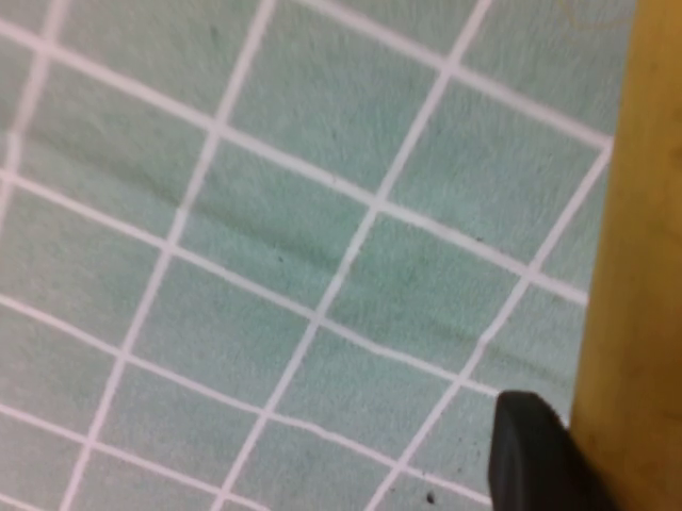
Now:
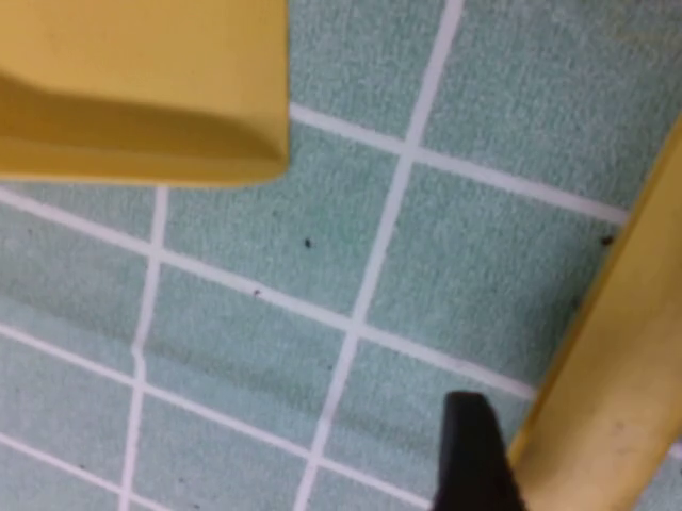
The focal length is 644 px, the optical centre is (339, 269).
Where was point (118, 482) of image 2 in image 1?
out of view
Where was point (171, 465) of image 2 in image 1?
out of view
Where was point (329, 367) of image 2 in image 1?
[18, 82]
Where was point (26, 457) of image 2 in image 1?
out of view
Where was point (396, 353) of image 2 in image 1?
[75, 70]
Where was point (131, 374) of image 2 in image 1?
out of view
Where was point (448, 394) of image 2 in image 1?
on the gripper
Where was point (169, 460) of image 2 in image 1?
out of view
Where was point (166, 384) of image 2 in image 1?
out of view
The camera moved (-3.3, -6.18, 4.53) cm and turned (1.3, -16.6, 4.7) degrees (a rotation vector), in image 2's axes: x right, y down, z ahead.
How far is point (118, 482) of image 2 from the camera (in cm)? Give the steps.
In image 1: out of view, so can't triangulate
Estimated depth ≈ 18.1 cm
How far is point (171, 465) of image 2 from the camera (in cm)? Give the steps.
In image 1: out of view, so can't triangulate
Estimated depth ≈ 17.2 cm
